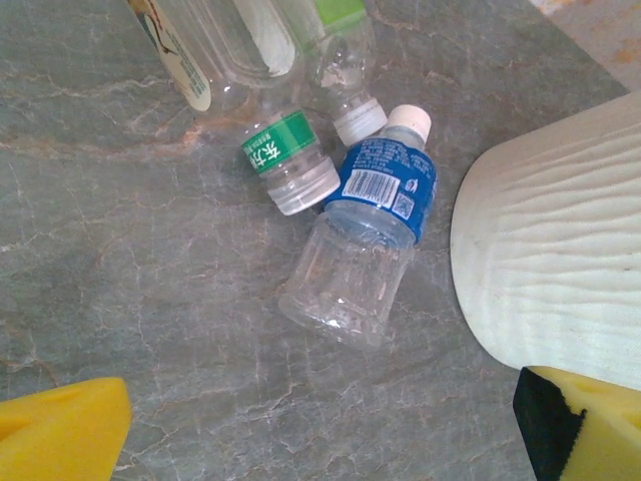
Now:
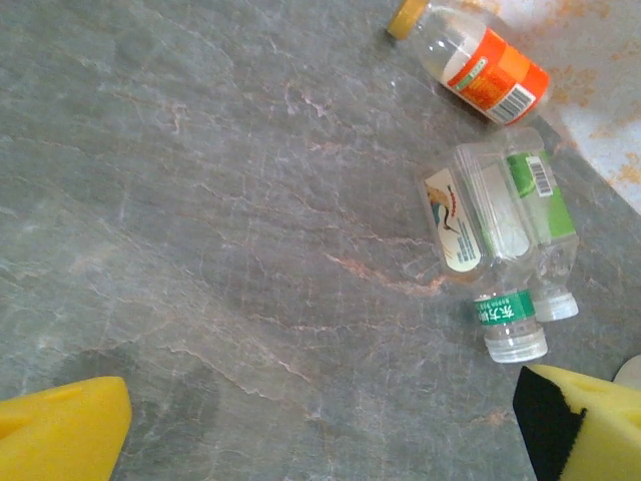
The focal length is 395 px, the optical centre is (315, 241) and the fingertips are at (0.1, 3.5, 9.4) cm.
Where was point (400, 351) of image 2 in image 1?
[151, 239]
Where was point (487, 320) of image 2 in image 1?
[257, 167]
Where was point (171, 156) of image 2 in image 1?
out of view
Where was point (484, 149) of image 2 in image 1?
out of view
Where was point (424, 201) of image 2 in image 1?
[134, 16]
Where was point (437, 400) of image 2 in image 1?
[222, 280]
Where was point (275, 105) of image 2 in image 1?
out of view
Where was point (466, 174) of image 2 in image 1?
out of view
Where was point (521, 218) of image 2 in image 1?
[277, 9]
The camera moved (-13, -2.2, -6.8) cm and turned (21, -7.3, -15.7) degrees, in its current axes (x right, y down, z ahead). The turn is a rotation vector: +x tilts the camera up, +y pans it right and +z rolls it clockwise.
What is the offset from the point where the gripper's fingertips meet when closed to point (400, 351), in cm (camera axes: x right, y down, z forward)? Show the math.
In image 1: (151, 239)
Lens distortion: small
With the camera's turn undone = (151, 239) rotated by (-21, 7.3, 15.7) degrees = (188, 346)
Shift in x = 188 - 400 = -212 px
Pixels from centre = 188 - 315 = -127 px
Depth = (focal length * move right - pixels from centre * move ahead) / shift = (395 * (-13) - (-127) * (-6.8)) / (-212) = (-5135 - 863.6) / (-212) = -5998.6 / (-212) = 28.3 cm
Right of the camera = (x - centre x) * depth / focal length = (400 - 315) * 28.3 / 395 = 6.1 cm
Down from the camera = (y - centre y) * depth / focal length = (351 - 241) * 28.3 / 395 = 7.9 cm
From the fingertips = (right, down, depth) - fingertips = (6.1, 7.9, 28.3) - (0.1, 3.5, 9.4) = (6.0, 4.4, 18.9) cm
Between the fingers? no
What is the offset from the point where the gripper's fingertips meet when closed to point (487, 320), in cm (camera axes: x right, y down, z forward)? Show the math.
In image 1: (257, 167)
Lens distortion: small
With the camera's turn undone = (257, 167) rotated by (-21, 7.3, 15.7) degrees = (310, 306)
Shift in x = 310 - 487 = -177 px
Pixels from centre = 310 - 315 = -5 px
Depth = (focal length * move right - pixels from centre * move ahead) / shift = (395 * (-13) - (-5) * (-6.8)) / (-177) = (-5135 - 34) / (-177) = -5169 / (-177) = 29.2 cm
Right of the camera = (x - centre x) * depth / focal length = (487 - 315) * 29.2 / 395 = 12.7 cm
Down from the camera = (y - centre y) * depth / focal length = (320 - 241) * 29.2 / 395 = 5.8 cm
From the fingertips = (right, down, depth) - fingertips = (12.7, 5.8, 29.2) - (0.1, 3.5, 9.4) = (12.6, 2.3, 19.8) cm
Between the fingers? no
